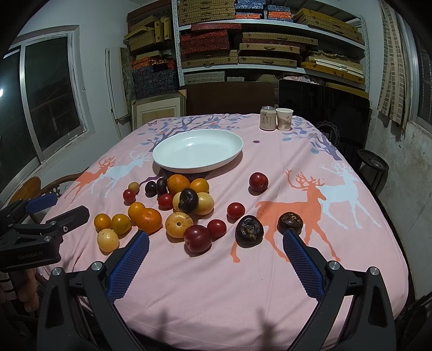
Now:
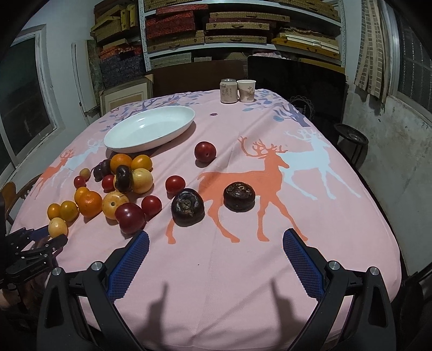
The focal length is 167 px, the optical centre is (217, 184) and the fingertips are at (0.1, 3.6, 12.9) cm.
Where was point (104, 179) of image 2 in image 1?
[160, 197]
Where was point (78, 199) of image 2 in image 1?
[137, 215]
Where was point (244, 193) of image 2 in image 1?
[296, 222]
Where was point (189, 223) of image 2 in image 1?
[250, 245]
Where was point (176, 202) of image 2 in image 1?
[241, 227]
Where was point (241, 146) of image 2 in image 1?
[287, 178]
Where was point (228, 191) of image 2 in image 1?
[283, 220]
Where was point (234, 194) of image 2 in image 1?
[288, 223]
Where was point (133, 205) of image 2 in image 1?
[202, 228]
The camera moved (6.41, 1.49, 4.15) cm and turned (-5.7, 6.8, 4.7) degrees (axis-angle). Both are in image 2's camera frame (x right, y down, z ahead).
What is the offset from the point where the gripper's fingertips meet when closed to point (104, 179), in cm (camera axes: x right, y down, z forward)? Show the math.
In image 1: (160, 197)
Lens distortion: too large to triangulate
Depth ≈ 25.3 cm
Right of the camera ≈ -20.6 cm
Down from the camera ≈ -0.8 cm
Offset = (right, down, depth) - fingertips = (-20.6, -0.8, 25.3) - (0.1, 3.6, 12.9) = (-20.7, -4.4, 12.4) cm
Between the fingers? no
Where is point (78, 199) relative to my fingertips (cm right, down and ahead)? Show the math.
In image 1: (137, 215)
Lens distortion: too large to triangulate
Depth ≈ 20.4 cm
Right of the camera ≈ -22.9 cm
Down from the camera ≈ 2.6 cm
Offset = (right, down, depth) - fingertips = (-22.9, 2.6, 20.4) - (0.1, 3.6, 12.9) = (-23.0, -1.0, 7.5) cm
Between the fingers? no
